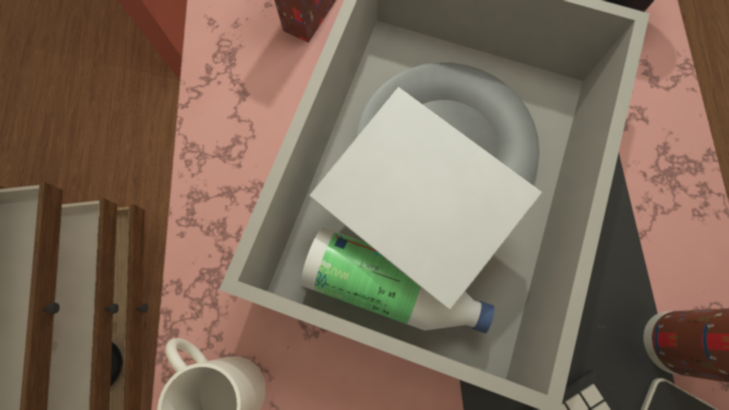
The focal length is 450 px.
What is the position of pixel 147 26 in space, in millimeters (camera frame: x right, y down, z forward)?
(-635, -523, 1317)

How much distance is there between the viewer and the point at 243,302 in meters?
0.508

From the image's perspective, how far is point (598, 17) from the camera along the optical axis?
468 millimetres

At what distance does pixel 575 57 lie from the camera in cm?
53.4

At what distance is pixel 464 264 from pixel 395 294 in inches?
2.95

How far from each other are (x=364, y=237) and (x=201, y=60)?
1.145ft

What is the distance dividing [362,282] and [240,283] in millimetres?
118

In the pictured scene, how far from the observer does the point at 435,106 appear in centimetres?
55.8

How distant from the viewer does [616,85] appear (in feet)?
1.467

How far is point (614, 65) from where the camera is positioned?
471mm

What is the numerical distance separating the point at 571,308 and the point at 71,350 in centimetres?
129.8

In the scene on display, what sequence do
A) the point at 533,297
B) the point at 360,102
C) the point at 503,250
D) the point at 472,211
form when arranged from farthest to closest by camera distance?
1. the point at 360,102
2. the point at 503,250
3. the point at 533,297
4. the point at 472,211

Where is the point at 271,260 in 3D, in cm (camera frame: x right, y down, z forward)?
(-9.9, 5.9, 47.9)

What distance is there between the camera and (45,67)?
162.6 centimetres

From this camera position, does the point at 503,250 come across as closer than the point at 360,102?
Yes

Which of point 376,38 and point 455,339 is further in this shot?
point 376,38

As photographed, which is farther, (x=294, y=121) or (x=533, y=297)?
(x=533, y=297)

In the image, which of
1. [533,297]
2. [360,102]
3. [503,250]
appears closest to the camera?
[533,297]

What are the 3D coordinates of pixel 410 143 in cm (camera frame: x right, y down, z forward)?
(4.4, -5.9, 43.4)

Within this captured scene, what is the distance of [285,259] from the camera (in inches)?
20.28

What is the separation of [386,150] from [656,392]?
378mm

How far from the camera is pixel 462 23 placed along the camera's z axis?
54.7 centimetres

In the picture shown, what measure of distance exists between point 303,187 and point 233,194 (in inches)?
3.74
